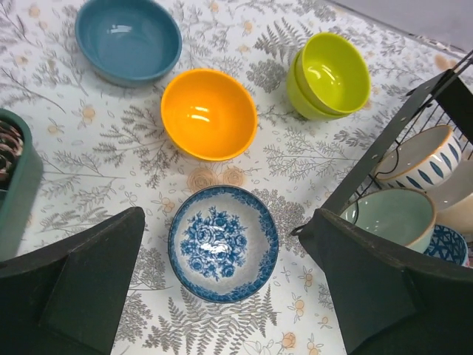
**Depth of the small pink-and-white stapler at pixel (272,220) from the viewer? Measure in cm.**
Not in this picture

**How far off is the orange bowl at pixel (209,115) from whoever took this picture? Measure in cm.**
36.0

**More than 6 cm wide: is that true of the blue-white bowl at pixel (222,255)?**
Yes

